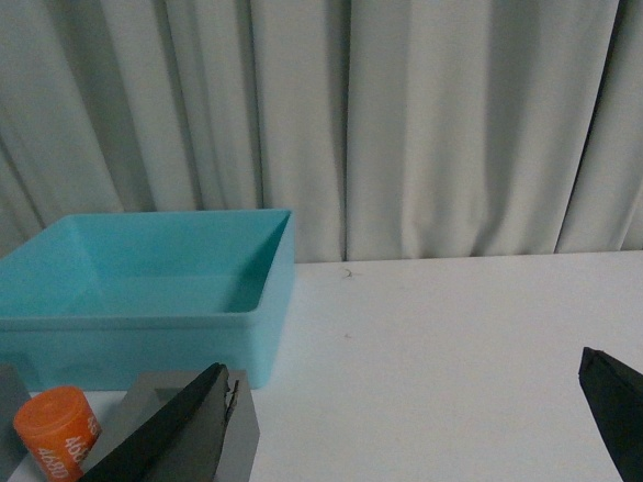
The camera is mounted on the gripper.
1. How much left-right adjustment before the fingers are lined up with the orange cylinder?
0.225 m left
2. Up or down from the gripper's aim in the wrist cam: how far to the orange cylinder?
0.190 m down
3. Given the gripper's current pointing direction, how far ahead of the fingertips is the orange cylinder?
0.142 m
